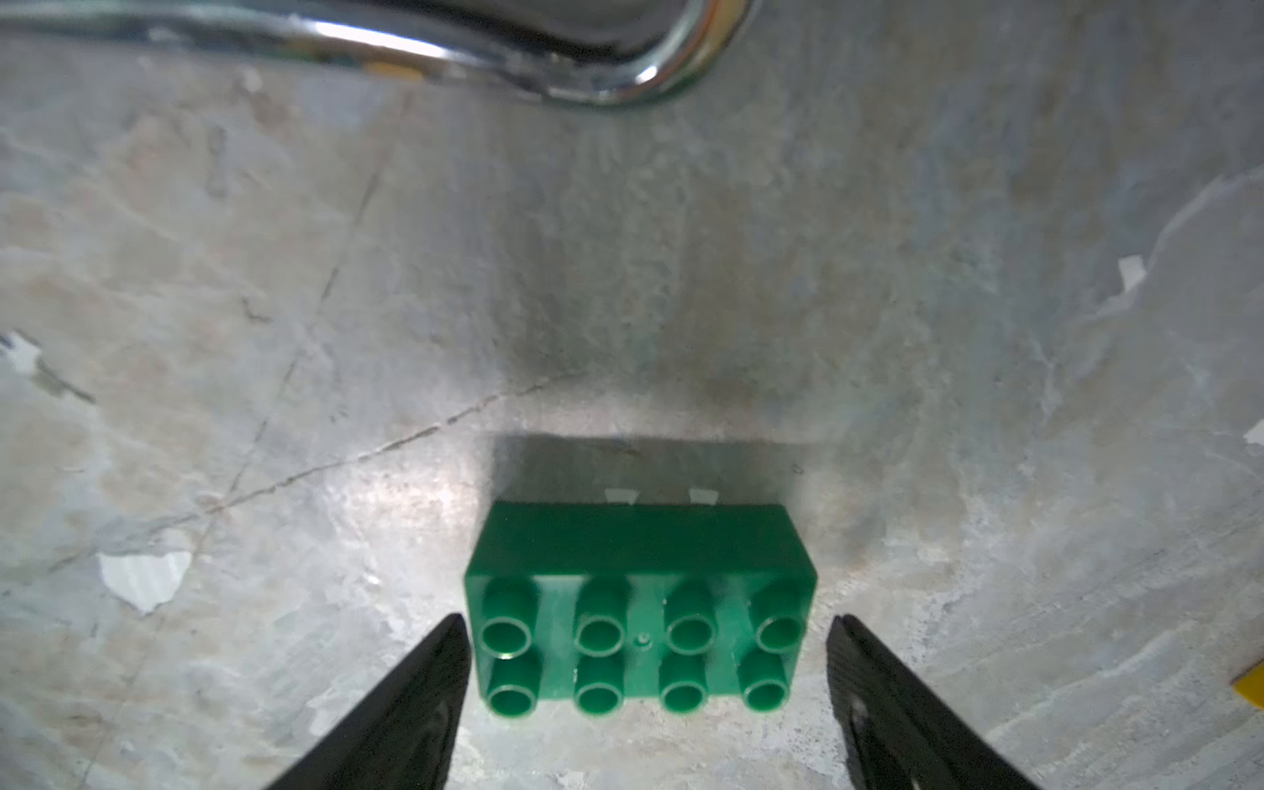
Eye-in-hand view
Question: Report the longest visible dimension of the green oblong lego brick. In cm, please.
Answer: In real life, the green oblong lego brick is about 6.1 centimeters long.

